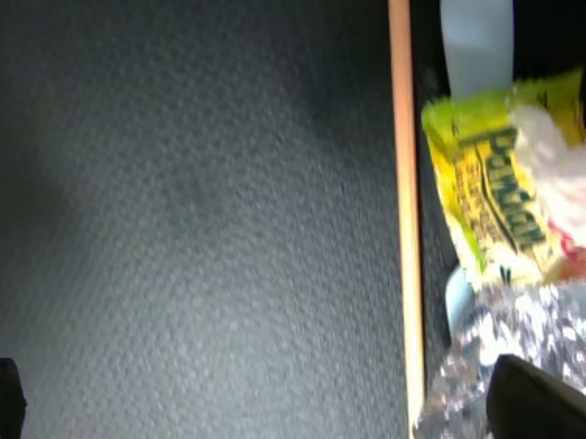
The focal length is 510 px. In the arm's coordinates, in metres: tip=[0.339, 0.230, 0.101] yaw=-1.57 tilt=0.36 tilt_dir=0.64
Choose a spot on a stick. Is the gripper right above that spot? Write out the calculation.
Stick: pixel (404, 80)
Spot straight below the gripper: (317, 264)
Gap right in the picture: about 0.030 m
Gap up in the picture: about 0.070 m
Picture right, in the arm's axes = (cos(yaw), sin(yaw)) = (cos(-1.57), sin(-1.57)) = (0.001, -1.000)
Picture up, in the arm's axes = (-sin(yaw), cos(yaw)) = (1.000, 0.001)
Move = gap right * picture right + gap up * picture up = 0.030 * (0.001, -1.000) + 0.070 * (1.000, 0.001) = (0.070, -0.030) m
New position = tip + move = (0.339, 0.230) + (0.070, -0.030) = (0.409, 0.200) m
Length of the move = sqrt(0.070^2 + (-0.030)^2) = 0.076 m
Lined up (within 0.02 m)? 0.076 >= 0.02, so no
